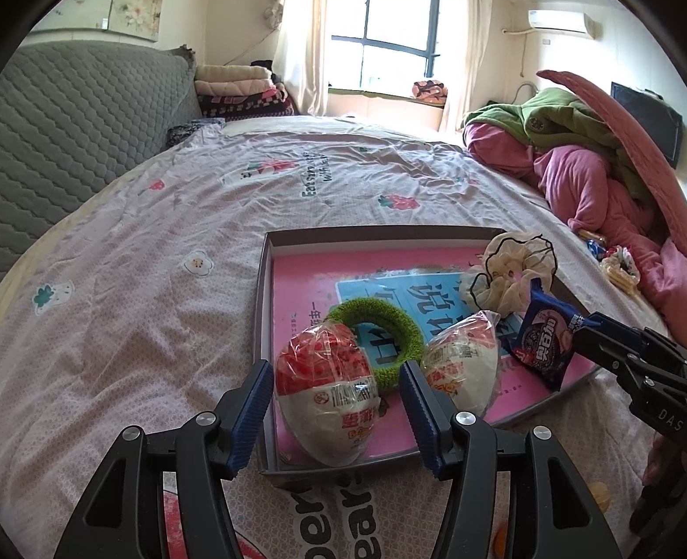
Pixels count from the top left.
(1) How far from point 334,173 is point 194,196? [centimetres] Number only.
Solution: 26.1
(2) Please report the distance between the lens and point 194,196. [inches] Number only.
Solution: 14.9
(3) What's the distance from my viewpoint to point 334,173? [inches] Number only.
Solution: 19.5
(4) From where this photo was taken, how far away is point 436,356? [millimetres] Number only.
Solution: 136
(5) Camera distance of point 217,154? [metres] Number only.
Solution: 0.581
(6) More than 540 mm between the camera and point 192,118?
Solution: Yes.
